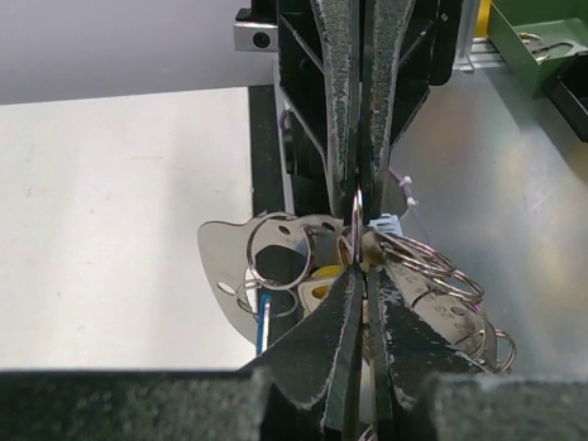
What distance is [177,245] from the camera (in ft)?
2.065

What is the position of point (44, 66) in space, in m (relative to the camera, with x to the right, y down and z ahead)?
(-0.354, -0.223, 0.841)

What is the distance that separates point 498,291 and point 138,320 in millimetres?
368

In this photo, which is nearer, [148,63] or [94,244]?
[94,244]

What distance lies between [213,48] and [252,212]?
12.45 inches

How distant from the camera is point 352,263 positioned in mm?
145

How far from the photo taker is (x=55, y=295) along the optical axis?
59.3 centimetres

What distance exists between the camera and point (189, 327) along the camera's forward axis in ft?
1.826

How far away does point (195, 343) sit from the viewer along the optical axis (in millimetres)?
544

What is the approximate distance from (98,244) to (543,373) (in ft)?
1.587

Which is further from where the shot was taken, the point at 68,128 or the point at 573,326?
the point at 68,128

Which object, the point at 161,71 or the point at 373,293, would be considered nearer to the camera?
the point at 373,293

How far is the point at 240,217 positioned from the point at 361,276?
1.726 feet

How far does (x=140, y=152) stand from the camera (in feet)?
2.415

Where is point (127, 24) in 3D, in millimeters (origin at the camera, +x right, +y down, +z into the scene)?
(-231, -276, 804)

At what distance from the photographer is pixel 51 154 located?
0.741 metres

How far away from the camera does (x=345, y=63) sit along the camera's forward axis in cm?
13.1
